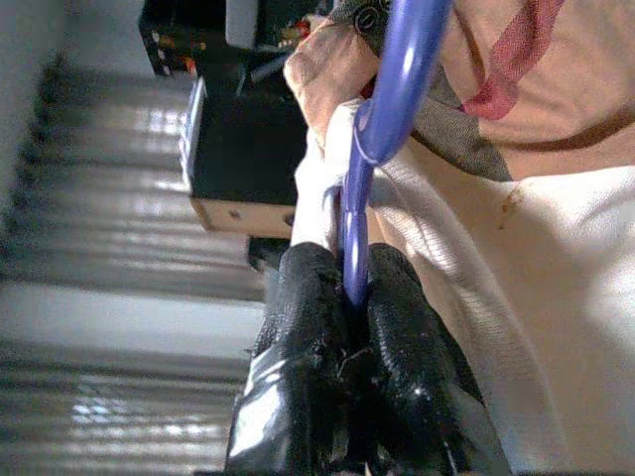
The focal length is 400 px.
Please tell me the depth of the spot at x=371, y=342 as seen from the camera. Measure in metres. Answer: ~0.066 metres
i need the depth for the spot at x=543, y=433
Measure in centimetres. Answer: ~7.6 centimetres
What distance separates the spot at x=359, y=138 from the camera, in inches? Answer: ~2.4 inches
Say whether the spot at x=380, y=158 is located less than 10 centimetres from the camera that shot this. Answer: yep
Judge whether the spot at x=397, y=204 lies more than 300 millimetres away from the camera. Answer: nope
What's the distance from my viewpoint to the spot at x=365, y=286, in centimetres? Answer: ~7.2 centimetres
